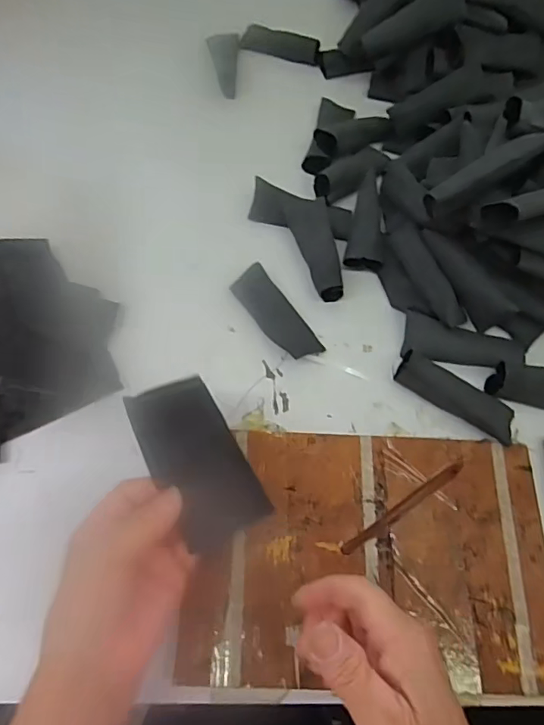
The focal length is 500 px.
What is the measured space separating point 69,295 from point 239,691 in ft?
1.124

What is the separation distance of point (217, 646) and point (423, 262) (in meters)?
0.356

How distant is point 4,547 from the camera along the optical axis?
0.371 metres

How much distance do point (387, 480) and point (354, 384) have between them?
0.091m

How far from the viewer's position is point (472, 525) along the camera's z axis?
14.97 inches

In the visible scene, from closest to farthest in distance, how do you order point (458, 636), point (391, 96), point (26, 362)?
point (458, 636), point (26, 362), point (391, 96)

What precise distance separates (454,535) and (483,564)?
0.091ft

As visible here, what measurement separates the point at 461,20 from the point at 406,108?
101 mm

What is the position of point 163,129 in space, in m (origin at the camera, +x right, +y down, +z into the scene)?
(-0.134, -0.286, 0.609)

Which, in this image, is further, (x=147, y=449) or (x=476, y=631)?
(x=476, y=631)

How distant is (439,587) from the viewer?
0.360 m

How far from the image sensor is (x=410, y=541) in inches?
14.76

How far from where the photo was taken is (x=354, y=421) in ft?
1.394

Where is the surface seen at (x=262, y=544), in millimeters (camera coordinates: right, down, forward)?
(-7, 135, 367)

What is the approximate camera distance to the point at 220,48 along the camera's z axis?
623mm

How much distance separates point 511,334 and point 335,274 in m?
0.172

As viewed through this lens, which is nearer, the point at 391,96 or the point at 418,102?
the point at 418,102

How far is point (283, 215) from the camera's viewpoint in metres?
0.497

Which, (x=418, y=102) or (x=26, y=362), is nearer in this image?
(x=26, y=362)

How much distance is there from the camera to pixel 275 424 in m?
0.412

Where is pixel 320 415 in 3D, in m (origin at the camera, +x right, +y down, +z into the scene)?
(0.042, 0.046, 0.426)

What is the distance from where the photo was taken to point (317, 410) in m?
0.429

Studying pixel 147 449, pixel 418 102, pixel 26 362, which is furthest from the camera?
pixel 418 102
